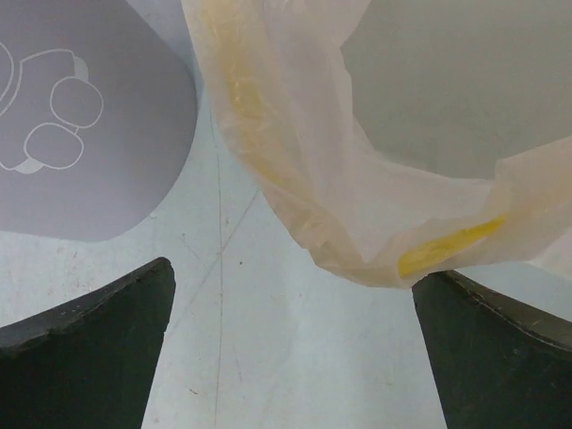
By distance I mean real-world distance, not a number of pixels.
The direct distance between the spot at pixel [445, 283] and the spot at pixel [260, 237] works out to 17.4 centimetres.
In this photo, of the spot at pixel [445, 283] and the spot at pixel [384, 148], the one closer to the camera is the spot at pixel [445, 283].
Looking at the spot at pixel [62, 403] and the spot at pixel [437, 30], the camera sits closer to the spot at pixel [62, 403].
The spot at pixel [63, 221] lies at roughly 29.2 centimetres from the camera.
From the look of it, the spot at pixel [247, 308] is 27.0 centimetres from the camera.
The spot at pixel [260, 237] is at a depth of 28.0 centimetres.
